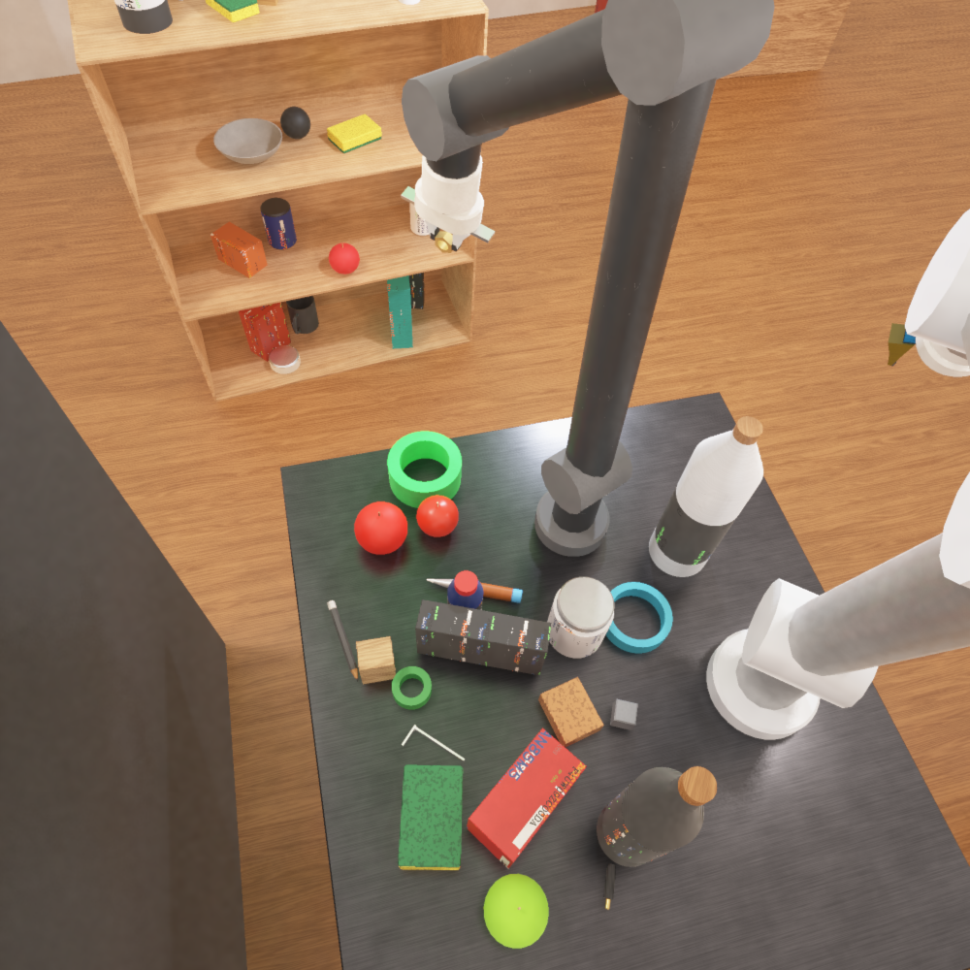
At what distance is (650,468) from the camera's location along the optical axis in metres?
1.197

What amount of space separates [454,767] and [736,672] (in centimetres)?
39.1

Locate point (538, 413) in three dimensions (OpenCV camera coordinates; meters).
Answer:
(0.152, -0.201, 2.093)

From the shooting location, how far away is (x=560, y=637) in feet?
3.218

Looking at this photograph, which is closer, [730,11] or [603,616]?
[730,11]

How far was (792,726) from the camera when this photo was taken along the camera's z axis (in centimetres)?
95.0

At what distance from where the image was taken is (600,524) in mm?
1096

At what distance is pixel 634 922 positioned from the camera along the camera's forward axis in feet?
2.803

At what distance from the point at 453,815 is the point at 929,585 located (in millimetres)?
586

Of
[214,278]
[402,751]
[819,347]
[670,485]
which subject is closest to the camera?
[402,751]

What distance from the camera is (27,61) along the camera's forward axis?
9.135ft

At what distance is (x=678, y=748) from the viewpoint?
96.2cm

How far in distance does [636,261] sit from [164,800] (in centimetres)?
98.5

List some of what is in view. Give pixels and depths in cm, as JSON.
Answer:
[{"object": "nut", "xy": [443, 242], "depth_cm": 102.4}, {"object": "sponge", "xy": [431, 818], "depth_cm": 86.8}]

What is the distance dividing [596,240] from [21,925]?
2348 millimetres

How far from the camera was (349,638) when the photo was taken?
3.344 ft

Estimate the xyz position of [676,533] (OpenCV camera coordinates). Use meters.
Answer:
(0.262, 0.066, 1.014)

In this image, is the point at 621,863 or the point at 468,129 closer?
the point at 468,129
